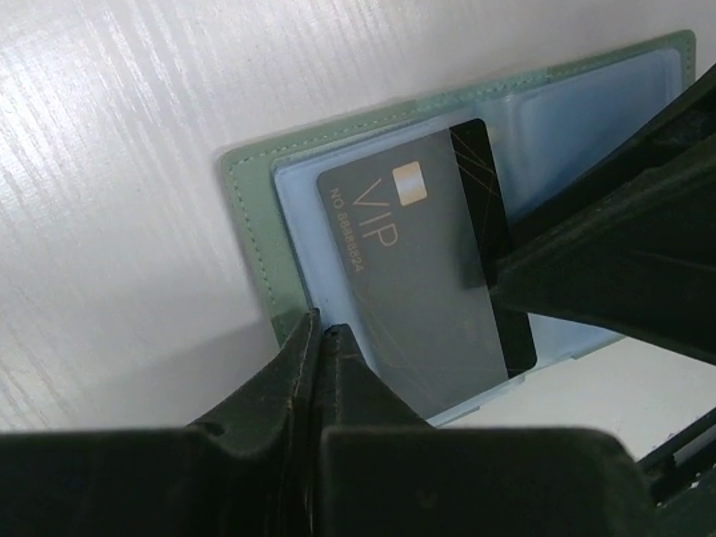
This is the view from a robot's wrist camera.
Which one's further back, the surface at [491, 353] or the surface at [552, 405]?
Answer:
the surface at [552, 405]
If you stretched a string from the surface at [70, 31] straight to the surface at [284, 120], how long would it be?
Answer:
roughly 0.054 m
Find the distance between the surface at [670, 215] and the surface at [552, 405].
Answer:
roughly 0.108 m
